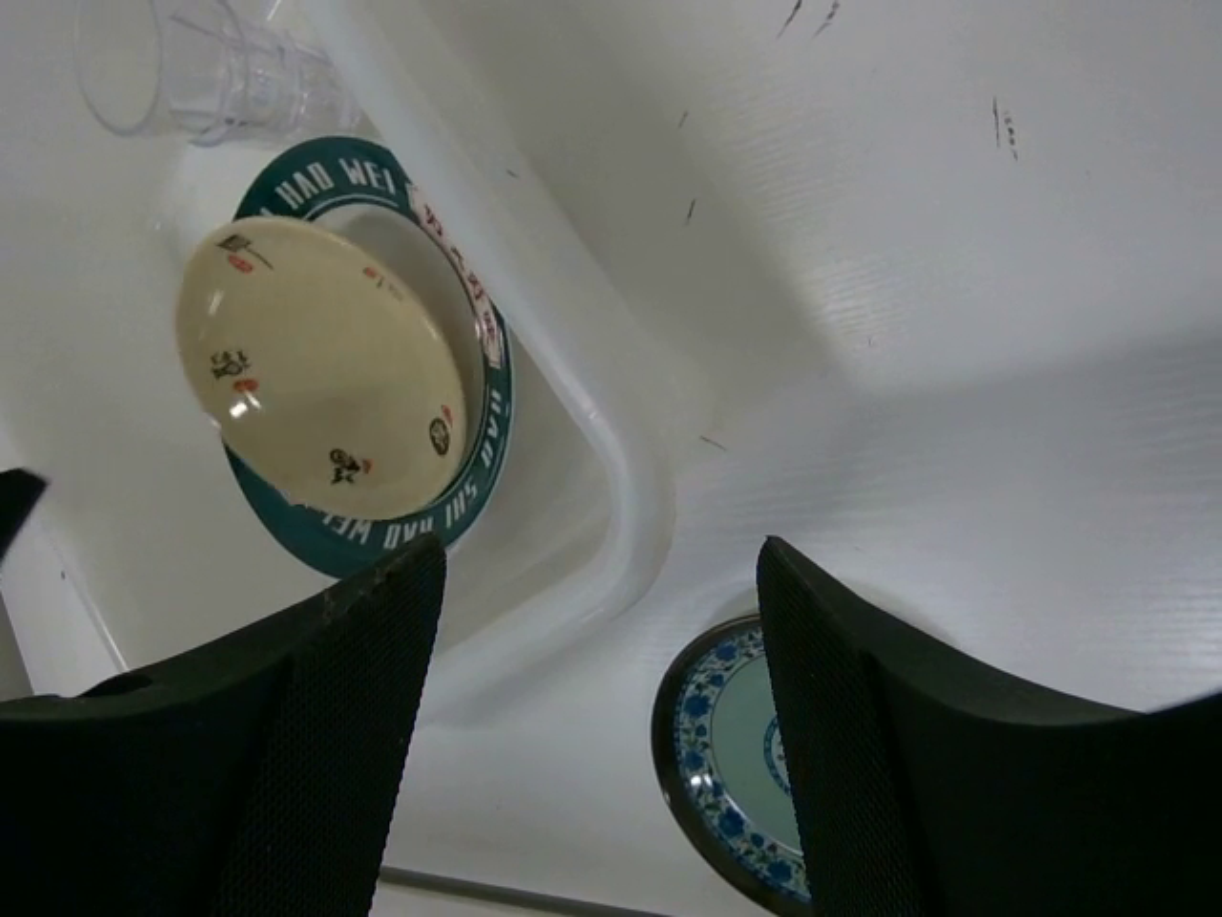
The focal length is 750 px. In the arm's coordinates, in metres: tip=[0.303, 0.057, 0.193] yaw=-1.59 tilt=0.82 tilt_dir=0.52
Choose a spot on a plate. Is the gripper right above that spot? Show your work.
Plate: pixel (718, 755)
Going straight down, the gripper lands at: (830, 426)
Gap right in the image: about -0.044 m
Gap up in the image: about -0.160 m
Image right, in the arm's axes = (cos(yaw), sin(yaw)) = (cos(-1.59), sin(-1.59)) = (-0.019, -1.000)
Image up, in the arm's axes = (-sin(yaw), cos(yaw)) = (1.000, -0.019)
Move = gap right * image right + gap up * image up = -0.044 * (-0.019, -1.000) + (-0.160) * (1.000, -0.019) = (-0.159, 0.047) m
Goal = tip + move = (0.303, 0.057) + (-0.159, 0.047) = (0.144, 0.104) m
Distance to move = sqrt((-0.159)^2 + 0.047^2) = 0.166 m
Lined up (within 0.02 m)? 0.166 >= 0.02, so no
